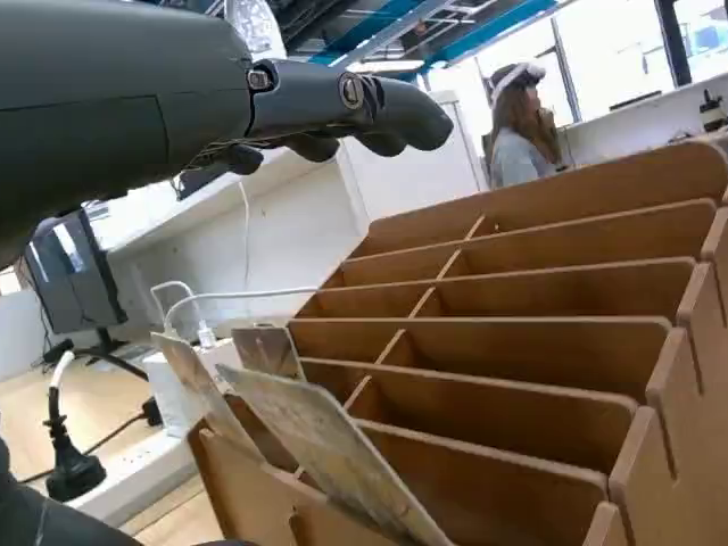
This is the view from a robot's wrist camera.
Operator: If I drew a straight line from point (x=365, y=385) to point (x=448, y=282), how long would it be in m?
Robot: Somewhere around 0.06 m.
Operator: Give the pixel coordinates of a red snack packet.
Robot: No red snack packet in view, so I can't say.
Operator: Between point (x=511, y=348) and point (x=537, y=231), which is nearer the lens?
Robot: Point (x=511, y=348) is closer to the camera.
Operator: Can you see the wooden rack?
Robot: Yes
